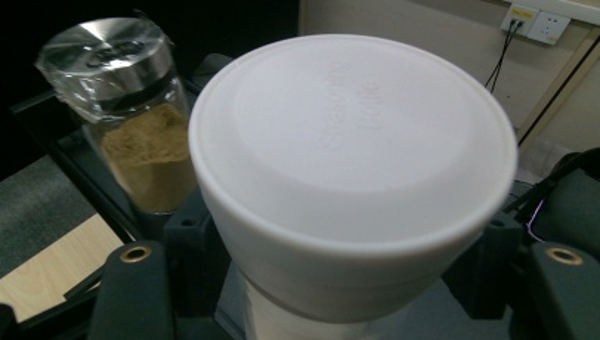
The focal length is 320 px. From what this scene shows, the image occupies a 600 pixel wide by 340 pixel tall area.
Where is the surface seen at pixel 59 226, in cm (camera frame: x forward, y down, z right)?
(123.7, 22.2, -93.5)

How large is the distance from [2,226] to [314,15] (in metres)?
1.955

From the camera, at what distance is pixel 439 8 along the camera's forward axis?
1667 mm

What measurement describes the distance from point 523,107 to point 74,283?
2068mm

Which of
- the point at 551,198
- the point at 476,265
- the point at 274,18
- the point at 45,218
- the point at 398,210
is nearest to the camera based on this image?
the point at 398,210

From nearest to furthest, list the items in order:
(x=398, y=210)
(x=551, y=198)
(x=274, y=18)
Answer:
(x=398, y=210) → (x=551, y=198) → (x=274, y=18)

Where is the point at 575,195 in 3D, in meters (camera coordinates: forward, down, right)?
(0.910, 0.073, 0.783)

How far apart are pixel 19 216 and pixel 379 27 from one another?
6.543ft

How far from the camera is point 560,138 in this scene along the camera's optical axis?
5.680ft

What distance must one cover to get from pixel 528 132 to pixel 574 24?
58.3cm

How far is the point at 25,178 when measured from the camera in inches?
53.90

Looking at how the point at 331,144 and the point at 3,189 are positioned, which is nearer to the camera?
the point at 331,144

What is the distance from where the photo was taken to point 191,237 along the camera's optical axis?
7.2 cm

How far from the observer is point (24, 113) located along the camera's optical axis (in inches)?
10.31

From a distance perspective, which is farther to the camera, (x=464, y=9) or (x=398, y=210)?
(x=464, y=9)

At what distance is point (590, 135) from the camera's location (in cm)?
164.6

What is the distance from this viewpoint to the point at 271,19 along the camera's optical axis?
1.647m

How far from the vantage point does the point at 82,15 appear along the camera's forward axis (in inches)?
41.20

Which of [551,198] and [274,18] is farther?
[274,18]

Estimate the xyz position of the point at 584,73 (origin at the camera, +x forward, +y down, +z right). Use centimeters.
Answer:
(150.1, -45.4, 133.2)

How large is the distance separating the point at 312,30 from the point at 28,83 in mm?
1635

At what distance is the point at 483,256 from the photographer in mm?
73

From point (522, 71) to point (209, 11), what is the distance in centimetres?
156.6
